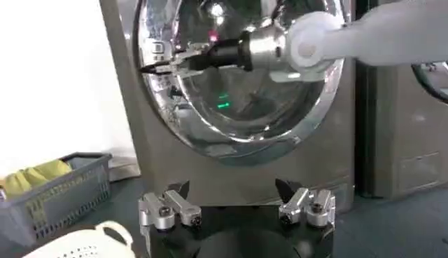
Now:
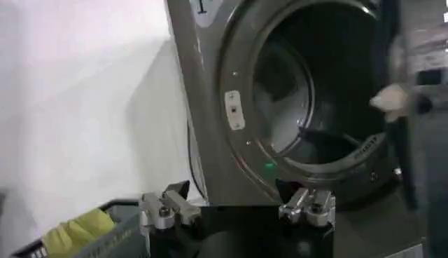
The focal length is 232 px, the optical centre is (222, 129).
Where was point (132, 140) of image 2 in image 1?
[92, 97]
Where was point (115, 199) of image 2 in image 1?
[75, 153]
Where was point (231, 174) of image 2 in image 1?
[150, 122]
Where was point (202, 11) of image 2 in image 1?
out of view
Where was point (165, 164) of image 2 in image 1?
[125, 122]
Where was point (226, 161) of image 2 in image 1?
[146, 111]
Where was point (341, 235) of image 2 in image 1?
[248, 180]
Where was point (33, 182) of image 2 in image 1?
out of view
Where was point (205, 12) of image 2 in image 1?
out of view
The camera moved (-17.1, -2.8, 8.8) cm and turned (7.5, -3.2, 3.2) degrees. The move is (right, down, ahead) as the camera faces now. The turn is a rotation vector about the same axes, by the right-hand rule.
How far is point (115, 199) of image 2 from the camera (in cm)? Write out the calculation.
Same point in image 1: (75, 153)
Lens distortion: small
Corrected for the turn = (75, 153) rotated by (-7.5, 3.2, -3.2) degrees = (92, 191)
Parallax in x = 92 - 115 = -23 px
Pixels from centre = 92 - 222 = -130 px
Depth = (focal length · move right - pixels from centre · move ahead) / parallax = (232 · (-17.1) - (-130) · 8.8) / (-23) = (-3967.2 - (-1144)) / (-23) = -2823.2 / (-23) = 122.7 cm
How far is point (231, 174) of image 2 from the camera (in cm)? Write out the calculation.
Same point in image 1: (150, 122)
Lens distortion: small
Corrected for the turn = (150, 122) rotated by (-7.5, 3.2, -3.2) degrees = (164, 156)
Parallax in x = 164 - 231 = -67 px
Pixels from centre = 164 - 222 = -58 px
Depth = (focal length · move right - pixels from centre · move ahead) / parallax = (232 · (-17.1) - (-58) · 8.8) / (-67) = (-3967.2 - (-510.4)) / (-67) = -3456.8 / (-67) = 51.6 cm
